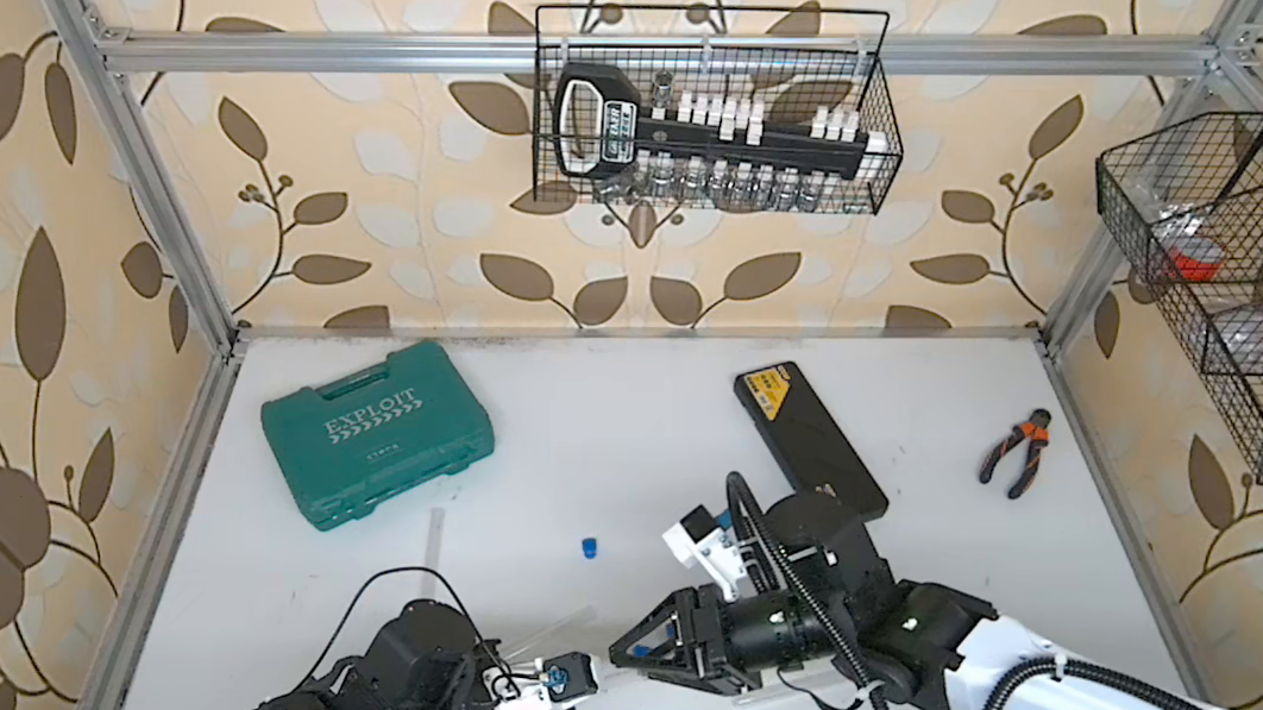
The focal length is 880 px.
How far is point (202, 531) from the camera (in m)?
1.04
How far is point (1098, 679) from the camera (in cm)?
51.4
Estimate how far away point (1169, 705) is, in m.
0.49
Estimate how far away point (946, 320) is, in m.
1.25
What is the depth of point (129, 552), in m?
1.06
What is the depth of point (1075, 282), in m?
1.18
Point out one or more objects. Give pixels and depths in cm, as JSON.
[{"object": "green plastic tool case", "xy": [347, 444], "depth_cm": 104.8}, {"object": "black flat tool case", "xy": [793, 426], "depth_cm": 110.7}]
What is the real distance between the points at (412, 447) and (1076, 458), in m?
0.83
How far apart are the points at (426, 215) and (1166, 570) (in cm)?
100.0
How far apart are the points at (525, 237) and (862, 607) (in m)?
0.69
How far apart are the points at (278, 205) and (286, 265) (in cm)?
10.0
